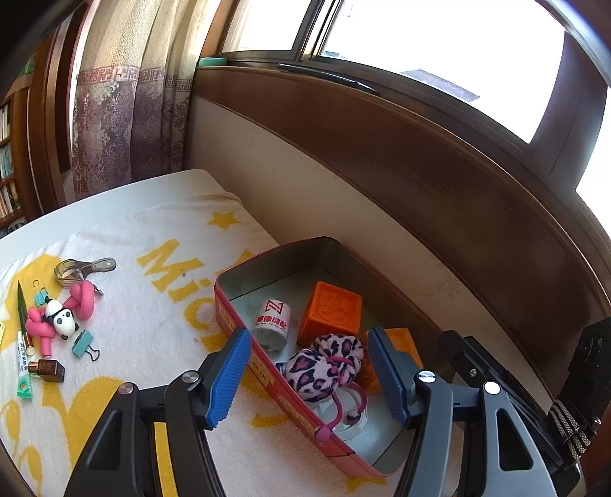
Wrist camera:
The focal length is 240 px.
<question>I want to know how far the spot at pixel (x=258, y=260) is from the camera. (Unit: meters) Answer in JSON.</question>
<answer>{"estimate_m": 0.256}</answer>
<question>Find which of the spot at pixel (x=372, y=465) and the spot at pixel (x=324, y=255) lies farther from the camera. Answer in JSON.</question>
<answer>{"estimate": "spot at pixel (x=324, y=255)"}</answer>
<question>Estimate the real-world distance between the spot at pixel (x=324, y=82) and the spot at pixel (x=372, y=465). (Unit: meters) Answer in JSON.</question>
<answer>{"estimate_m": 0.446}</answer>
<question>is the spot at pixel (x=324, y=82) closer than 0.6 meters to the camera
Answer in JSON.</question>
<answer>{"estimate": true}</answer>
